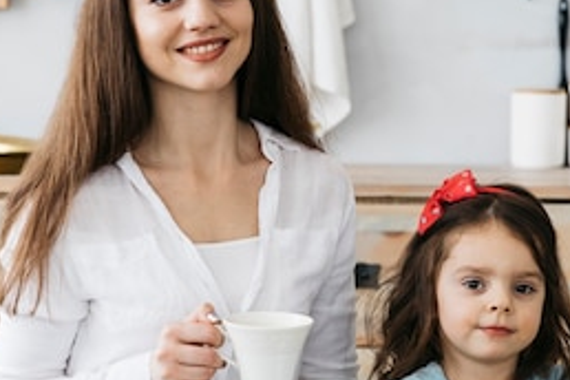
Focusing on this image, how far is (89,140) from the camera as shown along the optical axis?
1.89m

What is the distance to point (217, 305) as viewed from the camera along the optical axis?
6.08 feet

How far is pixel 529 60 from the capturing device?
3301 mm

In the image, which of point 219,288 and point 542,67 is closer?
point 219,288

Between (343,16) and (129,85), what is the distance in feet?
4.46

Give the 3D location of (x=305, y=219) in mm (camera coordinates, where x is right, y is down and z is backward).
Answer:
(26, 36, -1961)

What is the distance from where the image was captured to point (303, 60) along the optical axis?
314cm

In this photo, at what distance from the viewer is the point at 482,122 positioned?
3.31 meters

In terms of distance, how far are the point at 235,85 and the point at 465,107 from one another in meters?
1.35

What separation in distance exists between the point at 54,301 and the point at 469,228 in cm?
49

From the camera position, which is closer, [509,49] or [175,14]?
[175,14]

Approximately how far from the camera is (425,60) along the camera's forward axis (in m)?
3.30

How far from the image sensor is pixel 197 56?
1.88 meters

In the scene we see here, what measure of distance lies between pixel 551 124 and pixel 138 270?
148cm

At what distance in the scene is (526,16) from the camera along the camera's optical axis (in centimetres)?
329

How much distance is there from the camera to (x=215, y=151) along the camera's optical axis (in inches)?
77.7

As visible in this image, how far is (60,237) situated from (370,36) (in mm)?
1534

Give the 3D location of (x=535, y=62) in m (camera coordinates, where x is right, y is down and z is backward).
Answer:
(0.51, -0.26, -3.30)

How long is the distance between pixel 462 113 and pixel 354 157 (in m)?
0.24

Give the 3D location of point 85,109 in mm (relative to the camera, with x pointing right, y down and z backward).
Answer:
(-234, -94, -1894)

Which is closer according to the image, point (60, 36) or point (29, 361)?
point (29, 361)
